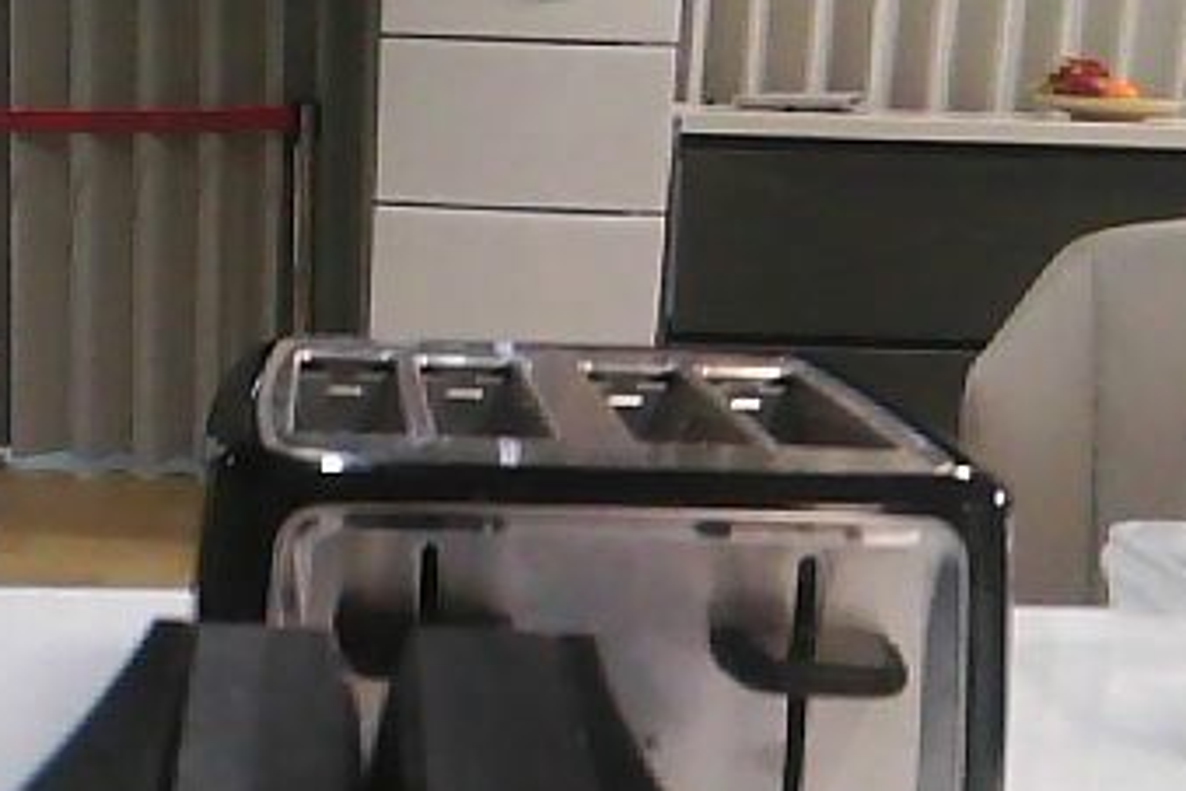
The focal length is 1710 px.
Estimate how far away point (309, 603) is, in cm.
52.6
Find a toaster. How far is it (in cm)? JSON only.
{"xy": [778, 561], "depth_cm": 52.3}
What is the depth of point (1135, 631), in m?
0.820
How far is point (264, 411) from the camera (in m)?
0.591
